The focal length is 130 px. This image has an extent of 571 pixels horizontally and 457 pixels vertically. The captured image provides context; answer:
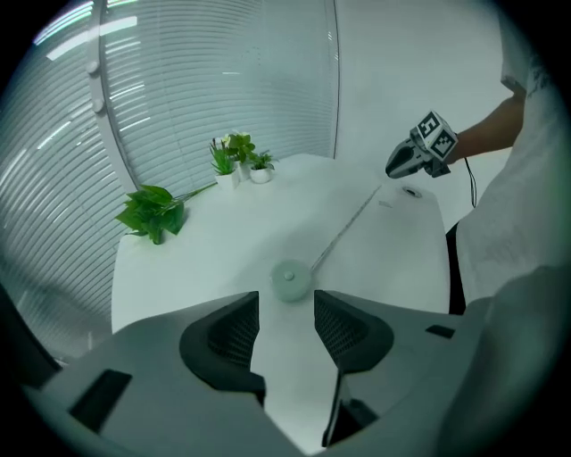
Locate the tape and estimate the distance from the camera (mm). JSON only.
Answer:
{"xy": [291, 281], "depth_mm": 153}

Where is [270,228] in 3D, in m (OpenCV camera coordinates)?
(-0.027, 0.002, 0.240)

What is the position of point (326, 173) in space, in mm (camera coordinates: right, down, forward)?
(132, -176, 415)

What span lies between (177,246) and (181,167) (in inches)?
11.68

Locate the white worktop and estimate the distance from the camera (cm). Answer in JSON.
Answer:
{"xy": [223, 250], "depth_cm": 20.6}

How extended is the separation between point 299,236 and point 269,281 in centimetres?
9.0

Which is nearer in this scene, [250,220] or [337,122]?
[250,220]

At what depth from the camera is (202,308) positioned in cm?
6.0

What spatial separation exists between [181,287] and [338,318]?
20.7 centimetres

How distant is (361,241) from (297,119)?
26.37 inches

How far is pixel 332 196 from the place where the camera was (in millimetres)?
308

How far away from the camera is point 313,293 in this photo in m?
0.154

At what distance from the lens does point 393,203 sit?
285 millimetres

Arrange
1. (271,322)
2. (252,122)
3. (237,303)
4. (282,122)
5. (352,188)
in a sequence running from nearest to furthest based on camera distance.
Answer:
(237,303)
(271,322)
(352,188)
(252,122)
(282,122)

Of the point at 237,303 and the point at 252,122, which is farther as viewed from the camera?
the point at 252,122

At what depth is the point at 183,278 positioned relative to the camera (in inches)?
6.60

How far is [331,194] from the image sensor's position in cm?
31.7

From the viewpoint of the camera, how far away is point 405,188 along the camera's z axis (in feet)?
1.120

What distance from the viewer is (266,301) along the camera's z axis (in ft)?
0.489
